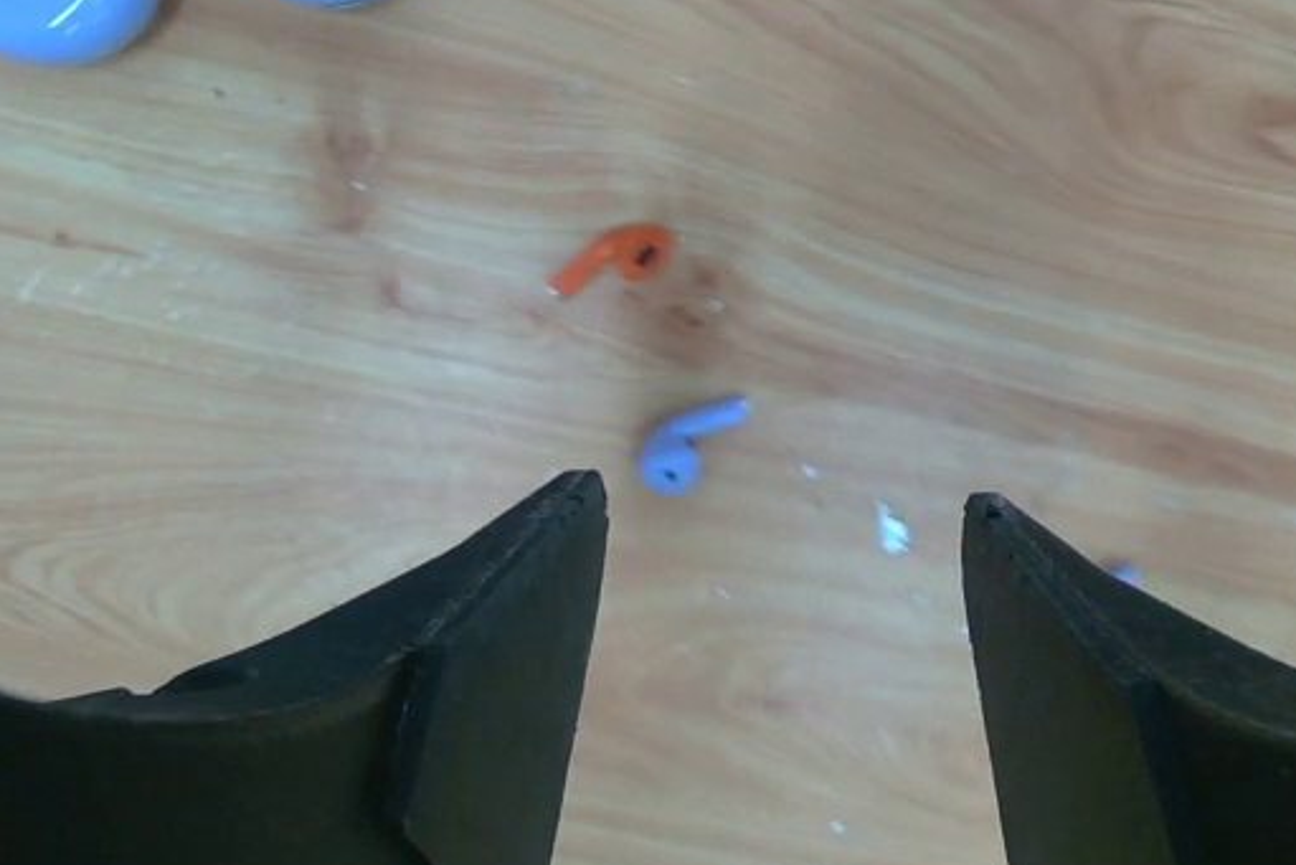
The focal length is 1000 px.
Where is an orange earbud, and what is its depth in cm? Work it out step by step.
Pixel: (640, 247)
Edge pixels: (565, 267), (677, 243)
Size in the image = sqrt((677 - 565)^2 + (267 - 243)^2) = 115 px
Real size: about 2.9 cm
Distance from the camera = focal length * real size / size in the image = 1000 * 2.9 / 115 = 25.2 cm
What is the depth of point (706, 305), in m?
0.257
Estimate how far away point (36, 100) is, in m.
0.231
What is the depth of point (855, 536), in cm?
27.0
